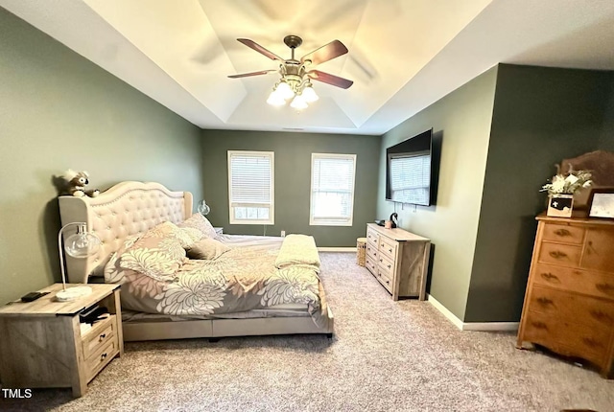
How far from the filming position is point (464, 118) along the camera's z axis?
8.09ft

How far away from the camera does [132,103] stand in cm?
267

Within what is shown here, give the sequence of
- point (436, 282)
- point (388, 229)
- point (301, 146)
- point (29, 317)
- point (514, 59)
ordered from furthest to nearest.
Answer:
point (301, 146) → point (388, 229) → point (436, 282) → point (514, 59) → point (29, 317)

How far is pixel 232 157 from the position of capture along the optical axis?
4.80 metres

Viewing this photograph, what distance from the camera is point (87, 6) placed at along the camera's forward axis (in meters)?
1.42

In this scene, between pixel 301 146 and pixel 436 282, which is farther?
pixel 301 146

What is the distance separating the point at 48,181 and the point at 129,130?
1.09 metres

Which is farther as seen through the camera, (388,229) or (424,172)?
(388,229)

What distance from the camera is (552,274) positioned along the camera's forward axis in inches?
79.0

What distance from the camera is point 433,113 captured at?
9.93 ft

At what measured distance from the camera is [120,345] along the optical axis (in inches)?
74.9

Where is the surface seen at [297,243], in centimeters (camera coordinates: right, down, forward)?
(-12, 50, 304)

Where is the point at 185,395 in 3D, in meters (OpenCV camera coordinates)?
(-0.84, 1.31, 1.60)

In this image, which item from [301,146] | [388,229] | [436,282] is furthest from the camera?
[301,146]

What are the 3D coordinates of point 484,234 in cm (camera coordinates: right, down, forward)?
(175, 28, 229)

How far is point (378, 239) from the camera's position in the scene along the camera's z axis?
3598 millimetres

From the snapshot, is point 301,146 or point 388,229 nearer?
point 388,229

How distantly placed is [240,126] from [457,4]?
3750 millimetres

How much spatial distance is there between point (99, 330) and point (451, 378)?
8.78ft

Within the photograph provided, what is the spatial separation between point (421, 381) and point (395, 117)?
3364 millimetres

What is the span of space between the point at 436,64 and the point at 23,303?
11.8 feet

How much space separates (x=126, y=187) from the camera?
2.40 m

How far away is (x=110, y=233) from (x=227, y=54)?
2336 mm
